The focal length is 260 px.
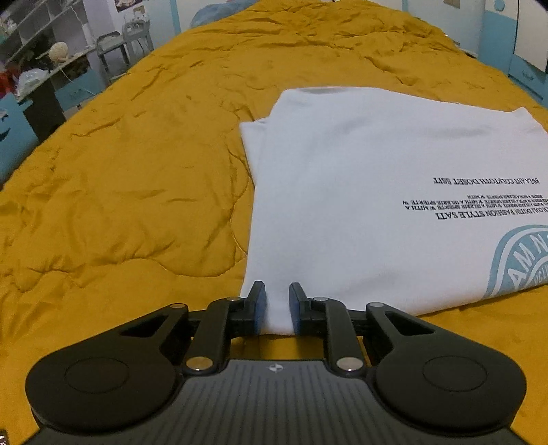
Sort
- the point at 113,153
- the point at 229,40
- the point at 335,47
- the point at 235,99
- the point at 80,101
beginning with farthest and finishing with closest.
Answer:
1. the point at 80,101
2. the point at 229,40
3. the point at 335,47
4. the point at 235,99
5. the point at 113,153

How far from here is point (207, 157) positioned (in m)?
0.269

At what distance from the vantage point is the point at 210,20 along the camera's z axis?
3.013ft

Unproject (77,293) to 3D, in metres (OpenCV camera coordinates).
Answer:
(-0.168, 0.056, 0.164)

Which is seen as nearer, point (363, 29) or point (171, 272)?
point (171, 272)

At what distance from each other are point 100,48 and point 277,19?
1.121 m

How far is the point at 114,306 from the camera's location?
15.2cm

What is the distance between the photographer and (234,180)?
0.243 metres

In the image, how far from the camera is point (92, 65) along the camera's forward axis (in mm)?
1081

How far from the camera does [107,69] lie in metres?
1.143

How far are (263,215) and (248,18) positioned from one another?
119.7 cm

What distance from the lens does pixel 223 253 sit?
0.609ft

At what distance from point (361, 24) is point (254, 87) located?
0.909m

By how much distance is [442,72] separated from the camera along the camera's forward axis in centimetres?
45.4

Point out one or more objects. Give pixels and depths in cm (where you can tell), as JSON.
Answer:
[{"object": "white T-shirt", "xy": [360, 164]}, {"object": "mustard bedspread", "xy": [130, 178], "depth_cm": 26.0}, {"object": "grey chair", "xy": [120, 45], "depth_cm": 104.9}]

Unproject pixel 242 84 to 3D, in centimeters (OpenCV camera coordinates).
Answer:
(-6.1, -27.7, 43.1)

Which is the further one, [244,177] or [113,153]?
[113,153]

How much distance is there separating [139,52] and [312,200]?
6.126 feet
